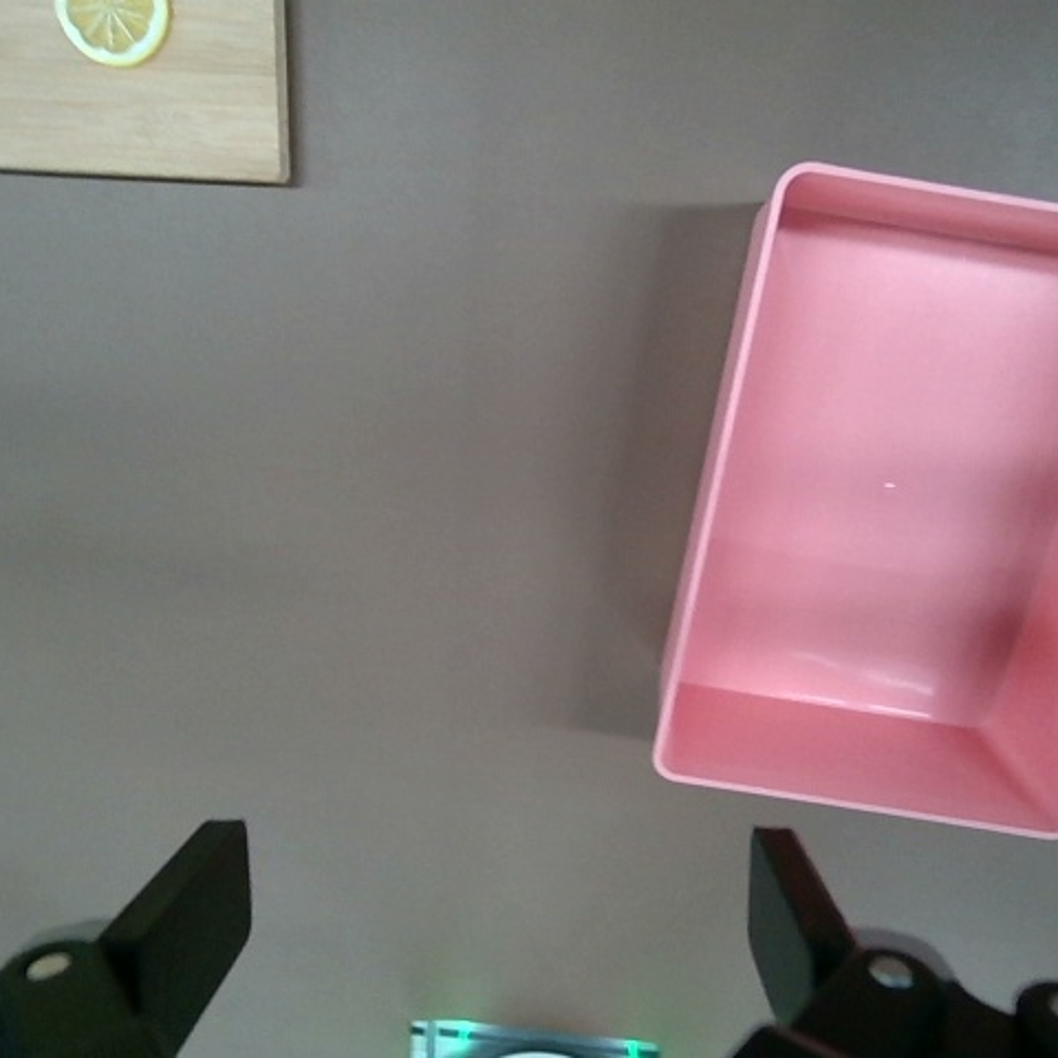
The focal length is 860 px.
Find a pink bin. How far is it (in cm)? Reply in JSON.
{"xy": [986, 397], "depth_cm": 49.9}
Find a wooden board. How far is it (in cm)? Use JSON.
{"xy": [20, 100], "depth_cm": 46.3}
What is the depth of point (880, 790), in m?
0.485
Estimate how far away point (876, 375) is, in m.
0.498
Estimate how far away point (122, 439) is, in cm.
53.3
